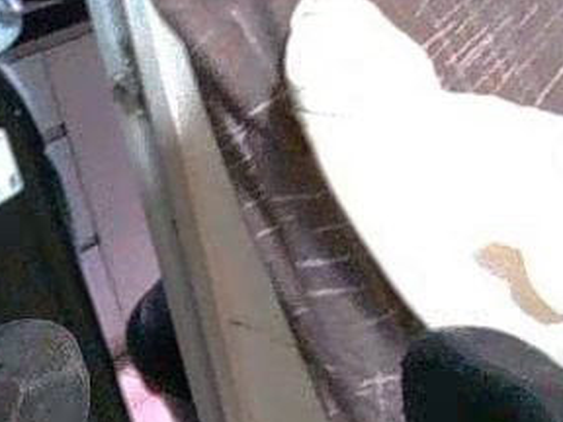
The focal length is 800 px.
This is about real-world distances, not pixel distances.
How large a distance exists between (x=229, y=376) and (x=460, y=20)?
0.38 metres

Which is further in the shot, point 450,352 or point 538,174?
point 538,174

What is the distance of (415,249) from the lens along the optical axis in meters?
0.33

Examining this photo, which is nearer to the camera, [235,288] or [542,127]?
[542,127]

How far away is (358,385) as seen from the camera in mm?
362

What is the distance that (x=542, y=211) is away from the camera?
1.144 feet

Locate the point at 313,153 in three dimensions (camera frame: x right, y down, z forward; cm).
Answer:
(1.2, -2.2, 31.4)

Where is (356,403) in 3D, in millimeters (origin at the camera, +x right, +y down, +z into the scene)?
(34, 89, 365)

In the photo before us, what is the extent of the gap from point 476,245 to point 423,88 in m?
0.07

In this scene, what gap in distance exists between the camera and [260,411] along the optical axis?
26.60 inches

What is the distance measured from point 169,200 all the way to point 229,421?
0.23 meters

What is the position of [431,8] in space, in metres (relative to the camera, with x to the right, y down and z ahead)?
(0.073, -0.099, 0.413)

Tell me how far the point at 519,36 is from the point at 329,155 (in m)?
0.19

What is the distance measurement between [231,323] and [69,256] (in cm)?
14.6

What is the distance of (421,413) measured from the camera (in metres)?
0.10

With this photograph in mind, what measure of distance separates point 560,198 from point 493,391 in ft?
0.94

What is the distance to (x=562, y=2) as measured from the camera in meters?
0.48

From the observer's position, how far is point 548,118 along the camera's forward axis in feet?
1.30

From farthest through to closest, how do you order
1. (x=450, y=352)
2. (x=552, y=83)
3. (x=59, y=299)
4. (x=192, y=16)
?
(x=59, y=299)
(x=552, y=83)
(x=192, y=16)
(x=450, y=352)

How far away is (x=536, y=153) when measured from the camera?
36.9 centimetres

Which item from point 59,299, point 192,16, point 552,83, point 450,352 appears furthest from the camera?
point 59,299

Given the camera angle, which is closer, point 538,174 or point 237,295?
point 538,174

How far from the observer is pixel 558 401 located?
7.6 cm
